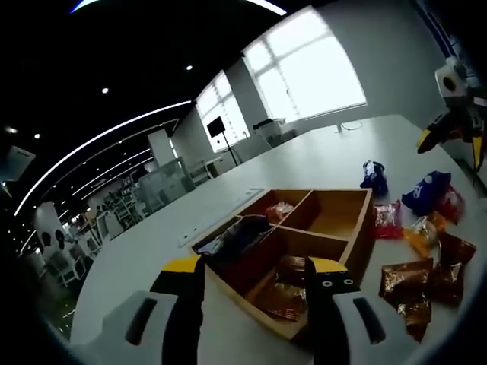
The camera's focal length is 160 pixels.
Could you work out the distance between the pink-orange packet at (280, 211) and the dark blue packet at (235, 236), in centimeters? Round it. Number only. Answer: 11
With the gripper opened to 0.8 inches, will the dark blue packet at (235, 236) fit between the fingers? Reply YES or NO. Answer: NO
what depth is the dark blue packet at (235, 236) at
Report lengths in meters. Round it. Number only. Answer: 0.17
